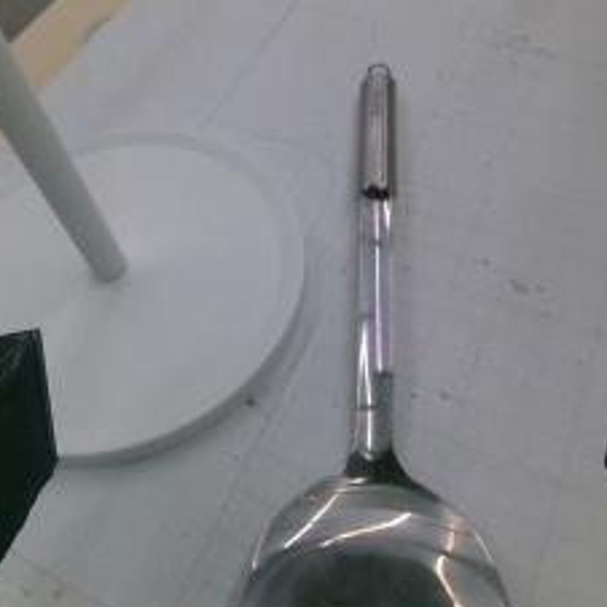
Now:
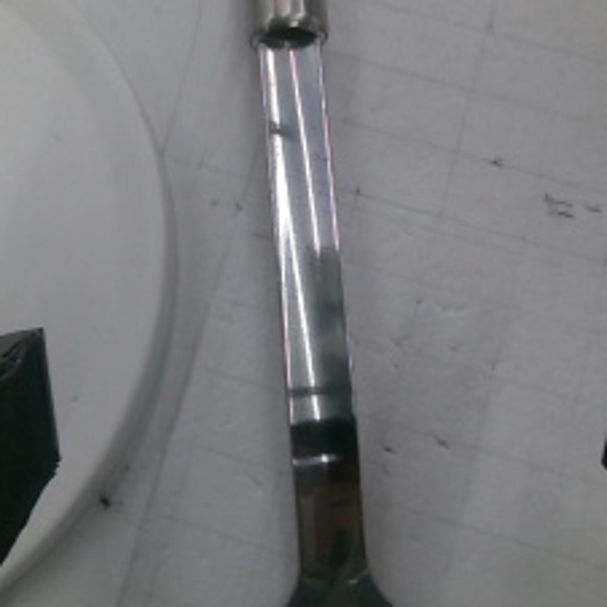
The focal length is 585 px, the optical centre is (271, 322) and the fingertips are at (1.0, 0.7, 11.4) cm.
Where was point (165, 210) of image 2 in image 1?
[304, 269]
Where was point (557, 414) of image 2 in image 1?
[512, 389]
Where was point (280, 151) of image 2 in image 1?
[367, 245]
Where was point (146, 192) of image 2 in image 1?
[297, 256]
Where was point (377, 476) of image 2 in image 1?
[404, 409]
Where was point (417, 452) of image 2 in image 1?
[429, 398]
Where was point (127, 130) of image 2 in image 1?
[292, 229]
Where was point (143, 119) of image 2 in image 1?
[300, 227]
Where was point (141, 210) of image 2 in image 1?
[293, 264]
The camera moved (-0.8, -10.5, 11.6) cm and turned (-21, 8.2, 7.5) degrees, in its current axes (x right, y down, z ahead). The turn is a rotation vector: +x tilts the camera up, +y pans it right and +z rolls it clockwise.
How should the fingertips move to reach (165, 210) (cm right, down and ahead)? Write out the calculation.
Match in image 1: (304, 269)
Lens distortion: small
Without the rotation = (304, 269) rotated by (21, -8.2, -7.5) degrees = (195, 36)
Shift in y = 36 - 210 = -174 px
Pixels from centre = 36 - 322 = -286 px
Depth = (focal length * move down - pixels from centre * move ahead) / shift = (585 * (-10.5) - (-286) * 11.6) / (-174) = (-6142.5 - (-3317.6)) / (-174) = -2824.9 / (-174) = 16.2 cm
Right of the camera = (x - centre x) * depth / focal length = (165 - 271) * 16.2 / 585 = -2.9 cm
Down from the camera = (y - centre y) * depth / focal length = (210 - 322) * 16.2 / 585 = -3.1 cm
From the fingertips = (right, down, depth) - fingertips = (-2.9, -3.1, 16.2) - (1.0, 0.7, 11.4) = (-3.9, -3.8, 4.8) cm
Between the fingers? no
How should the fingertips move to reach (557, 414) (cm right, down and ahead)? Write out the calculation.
Match in image 1: (512, 389)
Lens distortion: small
Without the rotation = (512, 389) rotated by (21, -8.2, -7.5) degrees = (417, 146)
Shift in y = 146 - 414 = -268 px
Pixels from centre = 146 - 322 = -176 px
Depth = (focal length * move down - pixels from centre * move ahead) / shift = (585 * (-10.5) - (-176) * 11.6) / (-268) = (-6142.5 - (-2041.6)) / (-268) = -4100.9 / (-268) = 15.3 cm
Right of the camera = (x - centre x) * depth / focal length = (557 - 271) * 15.3 / 585 = 7.5 cm
Down from the camera = (y - centre y) * depth / focal length = (414 - 322) * 15.3 / 585 = 2.4 cm
From the fingertips = (right, down, depth) - fingertips = (7.5, 2.4, 15.3) - (1.0, 0.7, 11.4) = (6.5, 1.7, 3.9) cm
Between the fingers? no
